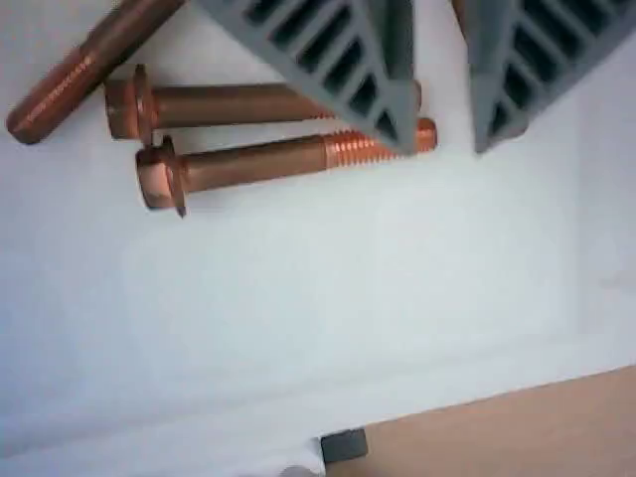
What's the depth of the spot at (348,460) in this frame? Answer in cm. 21.1
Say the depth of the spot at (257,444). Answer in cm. 20.6
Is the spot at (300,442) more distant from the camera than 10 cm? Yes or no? Yes
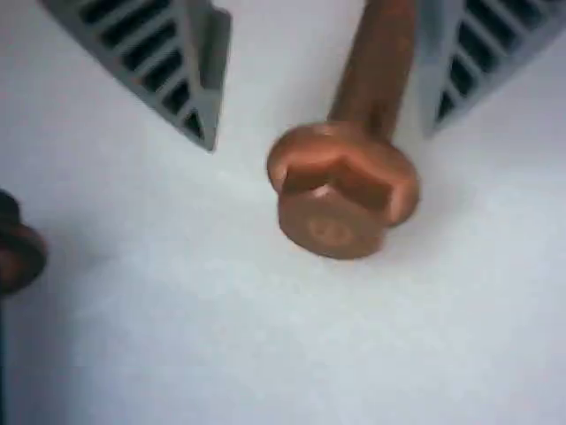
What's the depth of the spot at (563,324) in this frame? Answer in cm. 18.1
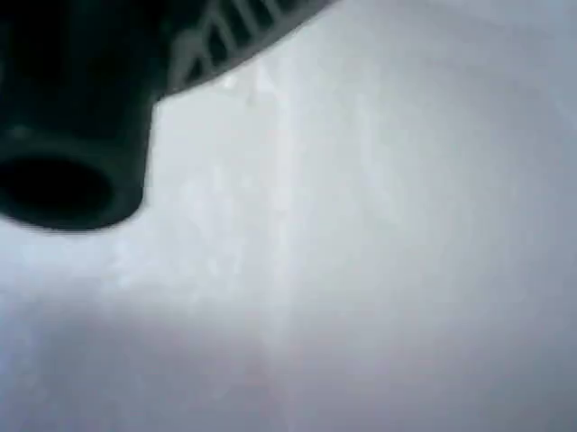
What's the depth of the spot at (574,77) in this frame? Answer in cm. 14.5
